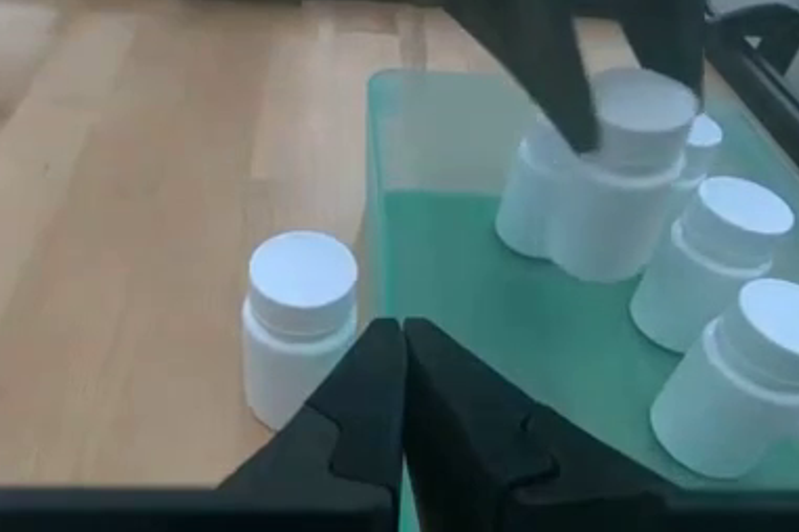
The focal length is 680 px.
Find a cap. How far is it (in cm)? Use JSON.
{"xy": [305, 267], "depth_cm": 22.0}
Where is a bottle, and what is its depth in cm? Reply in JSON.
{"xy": [747, 380], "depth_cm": 22.5}
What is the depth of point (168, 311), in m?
0.289
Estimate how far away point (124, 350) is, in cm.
27.1
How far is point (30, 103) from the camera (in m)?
0.397
